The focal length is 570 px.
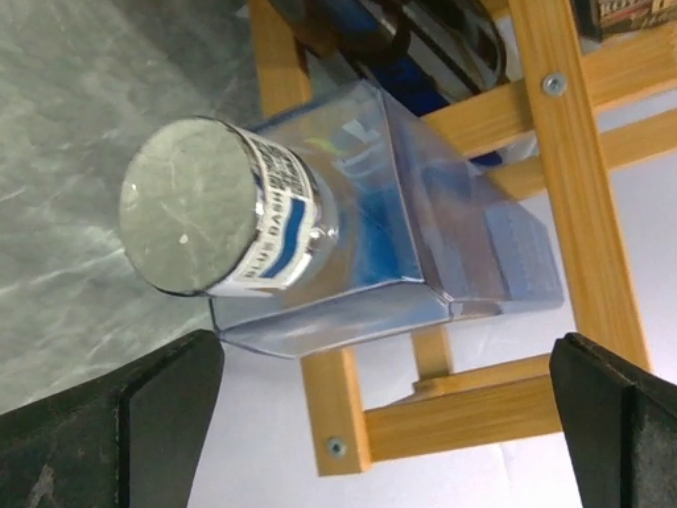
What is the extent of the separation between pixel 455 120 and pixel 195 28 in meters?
0.129

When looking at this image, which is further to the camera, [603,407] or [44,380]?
[44,380]

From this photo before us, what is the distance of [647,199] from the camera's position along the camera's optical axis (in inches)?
18.02

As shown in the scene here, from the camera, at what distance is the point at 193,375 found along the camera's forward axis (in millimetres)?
134

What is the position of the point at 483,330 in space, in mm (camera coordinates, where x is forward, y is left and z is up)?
(444, -116, -61)

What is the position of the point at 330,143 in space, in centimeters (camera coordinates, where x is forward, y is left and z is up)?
(13.8, 0.1, 2.6)

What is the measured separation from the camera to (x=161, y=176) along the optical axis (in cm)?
10.7

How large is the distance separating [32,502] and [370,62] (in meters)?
0.191

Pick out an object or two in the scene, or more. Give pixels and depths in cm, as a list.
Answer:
- silver cap [201,205]: 10.4 cm
- blue square bottle [404,231]: 12.8 cm

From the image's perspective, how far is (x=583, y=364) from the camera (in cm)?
11.4

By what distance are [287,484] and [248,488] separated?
0.030 meters

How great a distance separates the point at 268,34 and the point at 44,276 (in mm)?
147

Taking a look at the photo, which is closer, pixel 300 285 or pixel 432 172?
pixel 300 285

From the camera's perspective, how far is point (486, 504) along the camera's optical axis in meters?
0.393

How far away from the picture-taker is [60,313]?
292mm

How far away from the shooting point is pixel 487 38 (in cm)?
25.1

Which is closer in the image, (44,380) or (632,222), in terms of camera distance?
(44,380)

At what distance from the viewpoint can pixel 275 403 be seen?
0.458 meters
